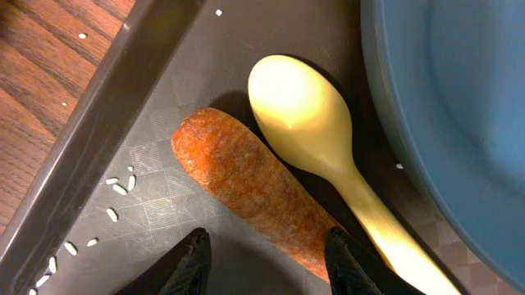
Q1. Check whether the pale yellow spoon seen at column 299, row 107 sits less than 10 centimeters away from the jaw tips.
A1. yep

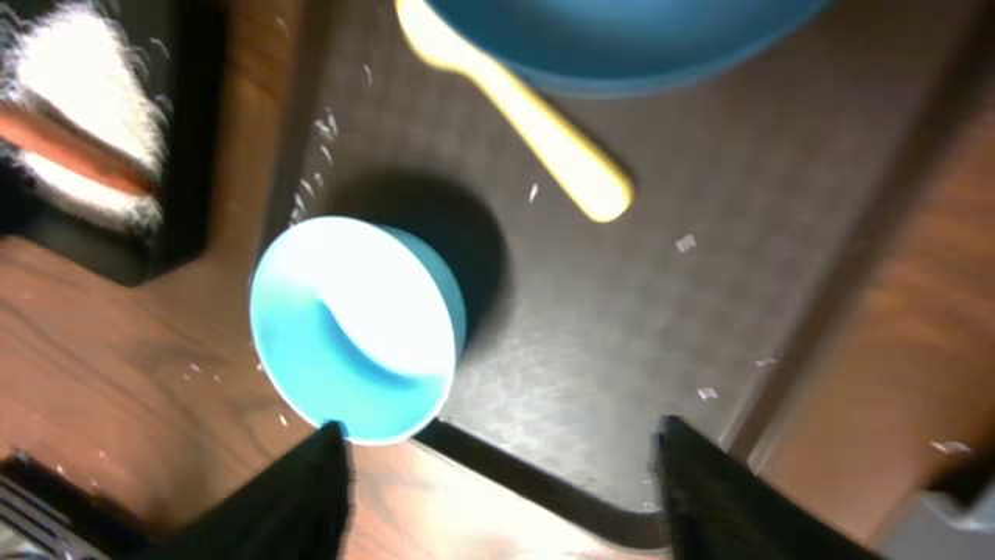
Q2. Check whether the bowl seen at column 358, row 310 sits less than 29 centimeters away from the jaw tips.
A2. yep

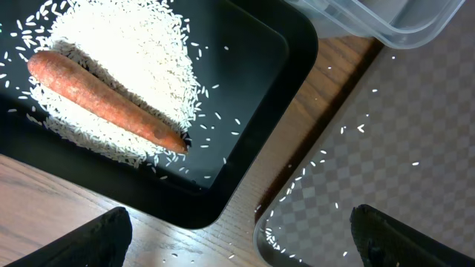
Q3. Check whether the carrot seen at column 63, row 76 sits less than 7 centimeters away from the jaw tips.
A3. nope

